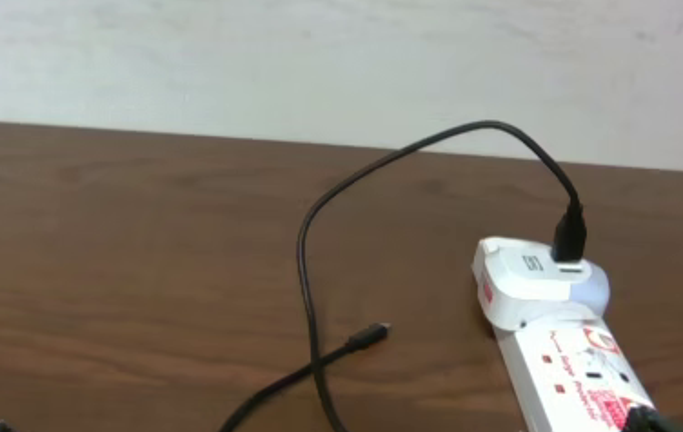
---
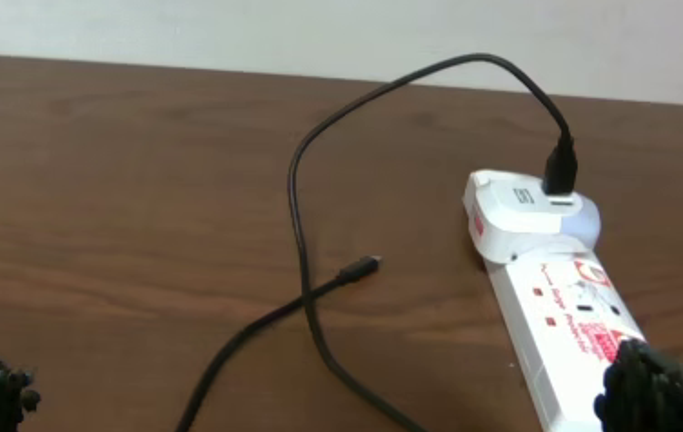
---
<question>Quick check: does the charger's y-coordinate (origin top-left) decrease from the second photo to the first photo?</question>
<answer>no</answer>
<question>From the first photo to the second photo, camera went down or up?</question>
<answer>down</answer>
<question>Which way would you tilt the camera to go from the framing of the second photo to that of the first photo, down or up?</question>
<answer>up</answer>
